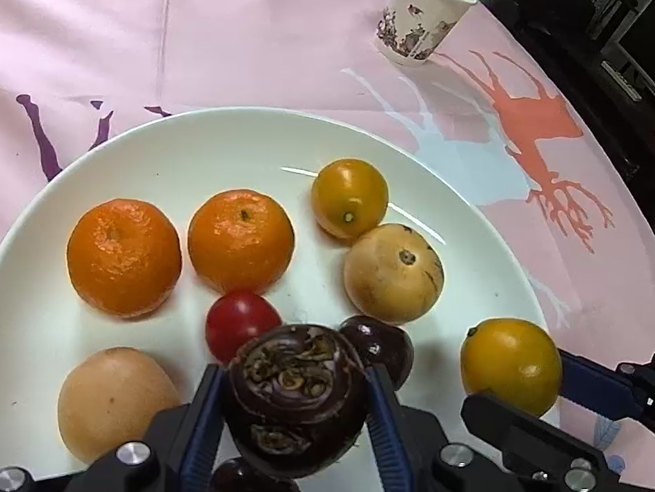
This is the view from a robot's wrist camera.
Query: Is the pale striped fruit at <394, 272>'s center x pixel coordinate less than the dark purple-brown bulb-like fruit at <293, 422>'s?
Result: no
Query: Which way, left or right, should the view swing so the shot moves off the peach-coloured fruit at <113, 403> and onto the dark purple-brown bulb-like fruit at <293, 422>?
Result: right
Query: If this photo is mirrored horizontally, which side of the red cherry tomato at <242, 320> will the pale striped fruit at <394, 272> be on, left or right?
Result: left
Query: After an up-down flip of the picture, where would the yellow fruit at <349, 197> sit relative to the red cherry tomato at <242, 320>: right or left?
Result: right
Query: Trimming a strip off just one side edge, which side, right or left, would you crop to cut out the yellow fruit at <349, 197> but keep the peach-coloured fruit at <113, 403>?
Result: right
